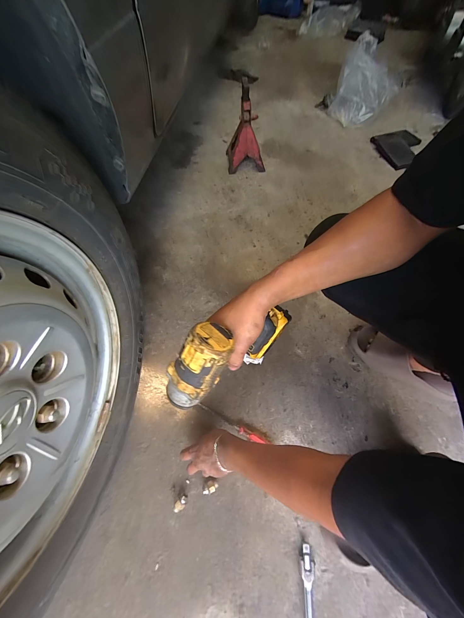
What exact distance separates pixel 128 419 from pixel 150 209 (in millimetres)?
787

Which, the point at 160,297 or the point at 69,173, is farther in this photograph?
the point at 160,297

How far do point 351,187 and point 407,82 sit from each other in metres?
1.006

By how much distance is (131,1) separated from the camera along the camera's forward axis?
0.357 m

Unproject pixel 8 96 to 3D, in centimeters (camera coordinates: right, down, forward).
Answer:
(-20.1, -19.1, 21.9)

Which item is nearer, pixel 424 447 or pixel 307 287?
pixel 307 287

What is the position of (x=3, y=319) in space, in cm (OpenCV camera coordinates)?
(-22.4, 1.0, 23.8)

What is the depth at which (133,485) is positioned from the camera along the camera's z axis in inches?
21.70

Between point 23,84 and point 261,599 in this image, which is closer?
point 23,84

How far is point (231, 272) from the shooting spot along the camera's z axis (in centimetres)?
84.2

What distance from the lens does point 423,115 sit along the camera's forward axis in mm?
1328

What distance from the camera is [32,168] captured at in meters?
0.238

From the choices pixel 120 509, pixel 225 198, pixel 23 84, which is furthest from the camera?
pixel 225 198

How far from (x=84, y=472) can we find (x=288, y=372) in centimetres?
48.9

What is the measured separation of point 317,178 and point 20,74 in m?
1.071

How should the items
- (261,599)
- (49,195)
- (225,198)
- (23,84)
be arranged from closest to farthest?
(49,195)
(23,84)
(261,599)
(225,198)

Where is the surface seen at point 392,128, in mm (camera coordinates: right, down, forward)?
(886, -994, 1341)

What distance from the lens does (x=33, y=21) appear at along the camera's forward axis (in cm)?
28.8

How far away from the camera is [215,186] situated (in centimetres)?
106.1

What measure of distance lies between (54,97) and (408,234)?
0.542 meters

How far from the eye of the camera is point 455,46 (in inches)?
47.74

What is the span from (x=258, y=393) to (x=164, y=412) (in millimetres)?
248

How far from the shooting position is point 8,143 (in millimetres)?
214
